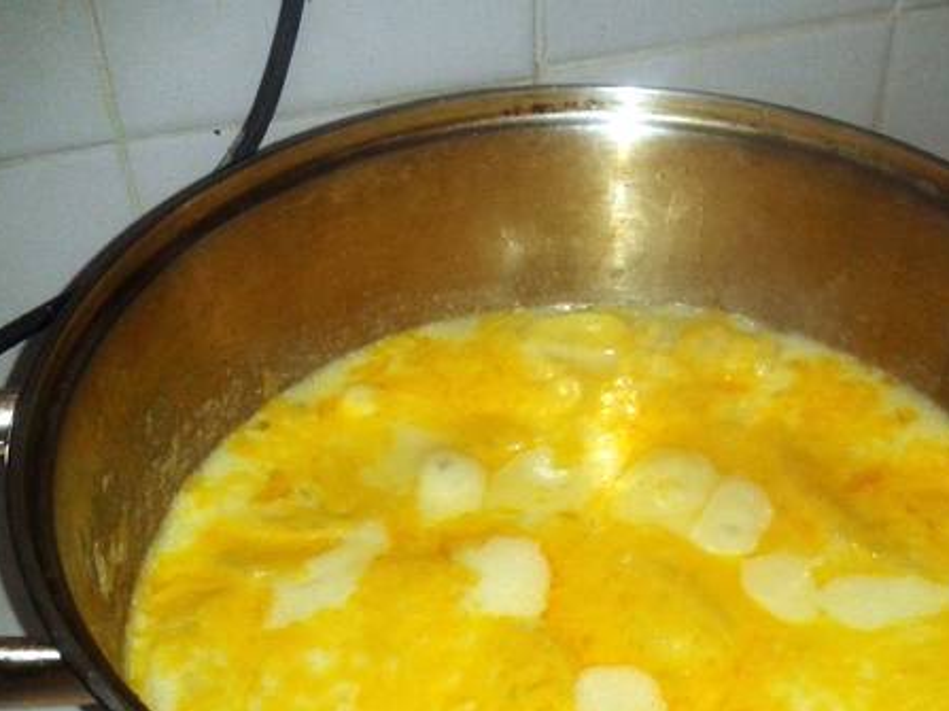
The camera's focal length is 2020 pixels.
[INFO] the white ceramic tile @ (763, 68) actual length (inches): 3.5
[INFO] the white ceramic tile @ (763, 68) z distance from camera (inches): 21.5
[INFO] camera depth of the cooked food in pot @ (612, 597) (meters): 0.486
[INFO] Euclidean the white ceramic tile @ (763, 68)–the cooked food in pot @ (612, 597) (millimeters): 158
